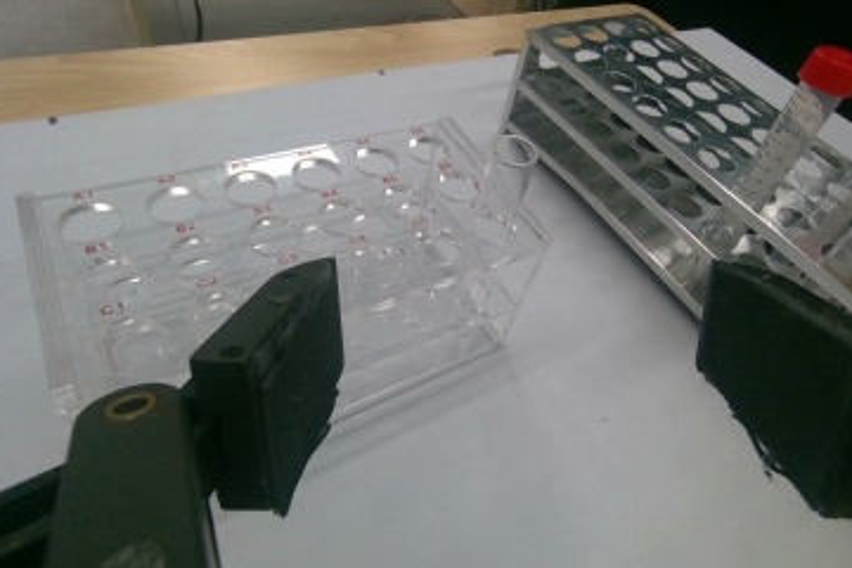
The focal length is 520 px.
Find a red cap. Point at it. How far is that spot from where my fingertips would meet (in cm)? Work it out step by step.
Where the fingertips would meet: at (514, 293), depth ≈ 11.2 cm
Red cap: at (836, 69), depth ≈ 18.9 cm
Ahead = object depth - fingertip depth = 18.9 - 11.2 = 7.7 cm
Right of the fingertips ≈ 12.7 cm
Down from the fingertips ≈ -8.1 cm
Straight-line distance = √(ahead² + right² + down²) = √(7.7² + 12.7² + (-8.1)²) = 16.9 cm
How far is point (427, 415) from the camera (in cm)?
21.5
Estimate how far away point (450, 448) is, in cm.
20.8
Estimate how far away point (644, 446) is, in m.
0.226
